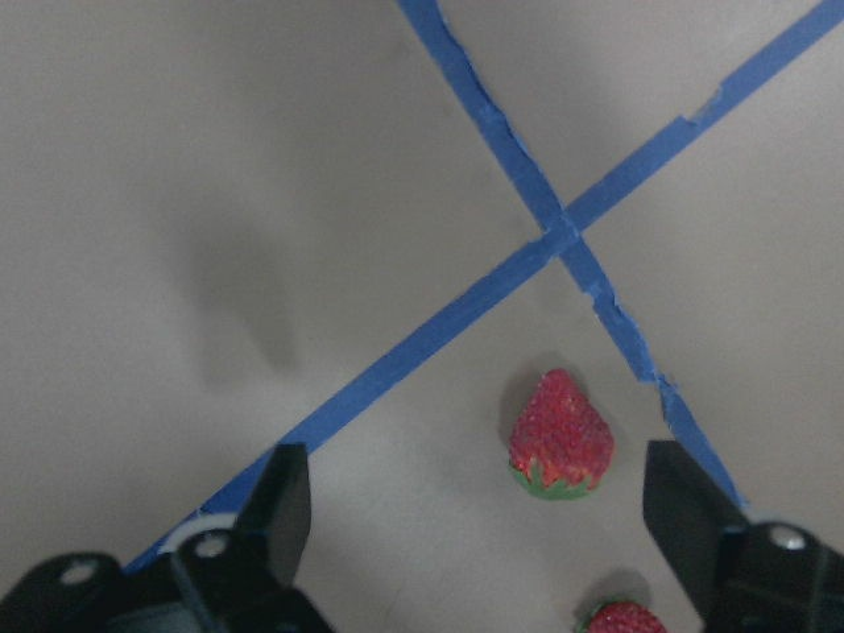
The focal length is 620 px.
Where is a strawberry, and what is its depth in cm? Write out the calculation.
Location: (561, 441)
Edge pixels: (533, 493), (587, 401)
Size in pixels = sqrt((587 - 533)^2 + (493 - 401)^2) = 107 px
Actual size ≈ 3.2 cm
Distance = focal length * actual size / size in pixels = 620 * 3.2 / 107 = 18.5 cm
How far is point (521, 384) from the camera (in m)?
0.20
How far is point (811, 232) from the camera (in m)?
0.22
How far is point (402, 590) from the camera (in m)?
0.20
